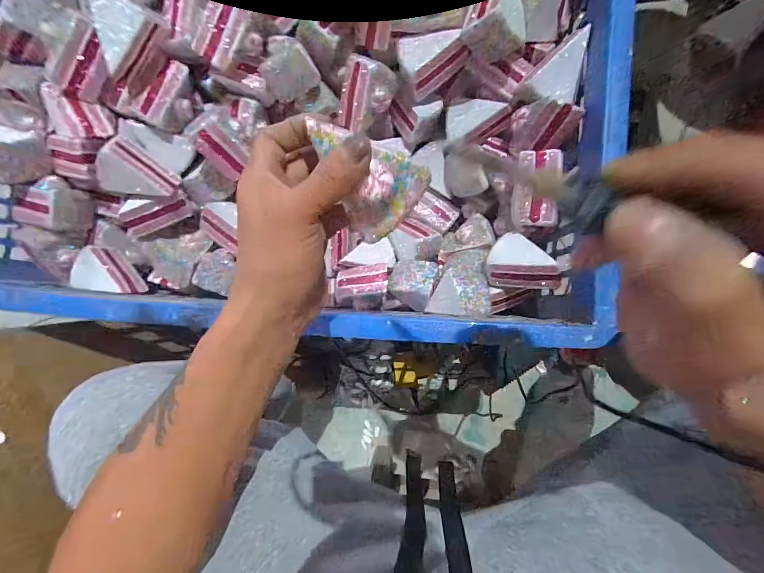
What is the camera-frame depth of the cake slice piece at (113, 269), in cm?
51.1
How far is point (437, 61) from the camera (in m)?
0.428
